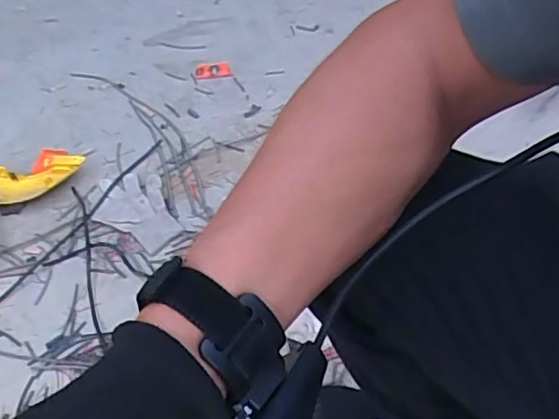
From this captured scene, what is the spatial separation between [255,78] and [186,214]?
1.372 ft

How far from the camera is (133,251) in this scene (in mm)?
927

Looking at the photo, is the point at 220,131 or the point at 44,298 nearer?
the point at 44,298

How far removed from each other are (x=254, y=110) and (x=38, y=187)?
439 millimetres

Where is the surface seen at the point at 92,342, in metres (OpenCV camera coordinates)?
(-0.269, 0.190, 0.806)

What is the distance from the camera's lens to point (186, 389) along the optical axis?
0.215 metres

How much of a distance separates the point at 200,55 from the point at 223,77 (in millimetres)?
112

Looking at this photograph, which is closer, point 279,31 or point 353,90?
point 353,90

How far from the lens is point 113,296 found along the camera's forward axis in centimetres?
86.7

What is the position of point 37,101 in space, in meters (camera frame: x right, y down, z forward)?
(-0.526, -0.233, 1.243)

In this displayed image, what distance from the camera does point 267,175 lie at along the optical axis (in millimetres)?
272

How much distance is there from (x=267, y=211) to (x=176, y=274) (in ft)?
0.170

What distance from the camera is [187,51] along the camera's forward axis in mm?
1349

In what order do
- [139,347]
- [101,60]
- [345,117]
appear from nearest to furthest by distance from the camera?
[139,347], [345,117], [101,60]

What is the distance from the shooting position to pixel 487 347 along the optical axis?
14.71 inches

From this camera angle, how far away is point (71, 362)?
78.6 centimetres

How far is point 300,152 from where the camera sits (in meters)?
0.276

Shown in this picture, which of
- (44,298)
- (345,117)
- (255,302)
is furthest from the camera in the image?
(44,298)

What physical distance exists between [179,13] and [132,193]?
2.205 feet

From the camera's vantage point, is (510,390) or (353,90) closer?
(353,90)

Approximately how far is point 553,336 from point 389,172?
0.169 metres

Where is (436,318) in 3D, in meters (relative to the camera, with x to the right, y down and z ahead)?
(0.099, 0.070, 0.371)

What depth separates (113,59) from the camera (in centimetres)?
135.4
